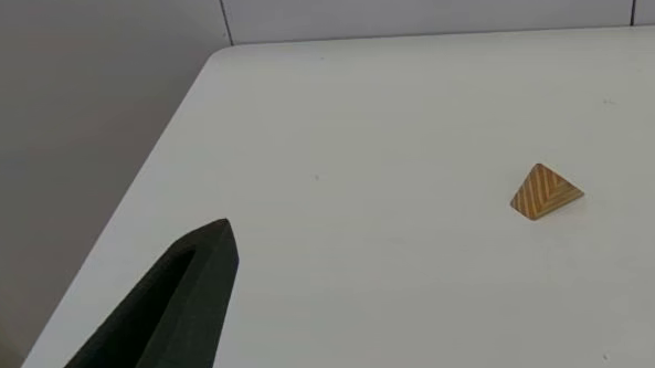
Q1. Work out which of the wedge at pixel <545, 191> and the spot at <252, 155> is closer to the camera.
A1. The wedge at pixel <545, 191>.

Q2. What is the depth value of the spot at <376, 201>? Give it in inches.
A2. Around 19.5 inches.

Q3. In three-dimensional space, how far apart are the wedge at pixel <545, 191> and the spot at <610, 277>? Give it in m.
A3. Around 0.081 meters.

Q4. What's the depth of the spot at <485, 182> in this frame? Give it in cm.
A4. Around 49.4 centimeters.

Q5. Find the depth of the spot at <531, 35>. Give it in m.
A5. Around 0.687 meters.

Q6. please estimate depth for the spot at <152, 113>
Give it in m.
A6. Around 0.822 meters.

